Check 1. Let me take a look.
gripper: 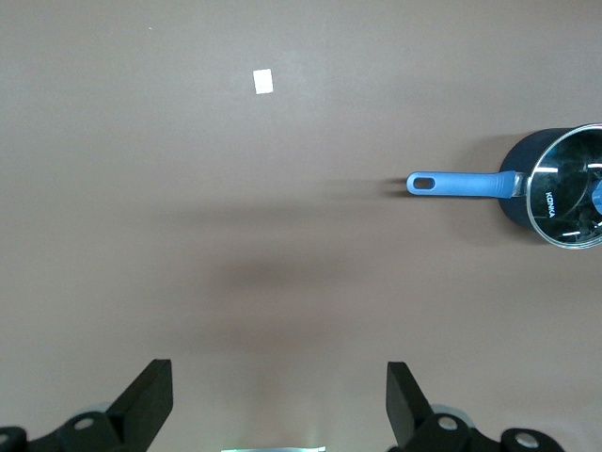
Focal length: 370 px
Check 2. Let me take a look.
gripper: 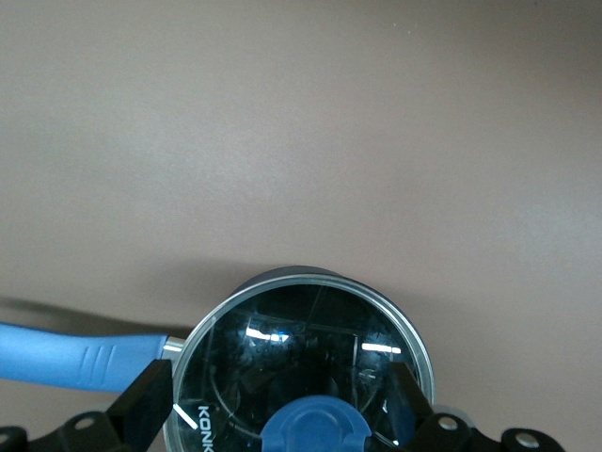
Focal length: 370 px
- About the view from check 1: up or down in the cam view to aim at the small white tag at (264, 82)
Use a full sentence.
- In image space, the end effector points at the small white tag at (264, 82) after moving up.
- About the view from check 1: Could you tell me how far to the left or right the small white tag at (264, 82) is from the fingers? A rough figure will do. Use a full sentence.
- The side-to-side move that centers the gripper on the small white tag at (264, 82) is 5 centimetres left.
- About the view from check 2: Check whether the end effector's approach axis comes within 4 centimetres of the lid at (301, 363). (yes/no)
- yes
